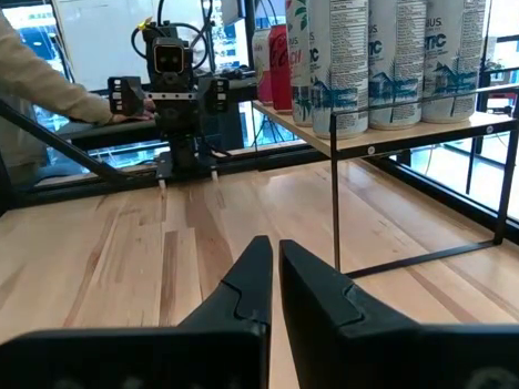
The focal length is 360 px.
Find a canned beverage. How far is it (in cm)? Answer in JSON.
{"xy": [260, 40], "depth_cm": 57.7}
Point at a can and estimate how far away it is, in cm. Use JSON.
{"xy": [297, 10], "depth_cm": 39.1}
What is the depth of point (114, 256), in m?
0.490
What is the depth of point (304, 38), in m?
0.397
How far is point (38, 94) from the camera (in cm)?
70.6
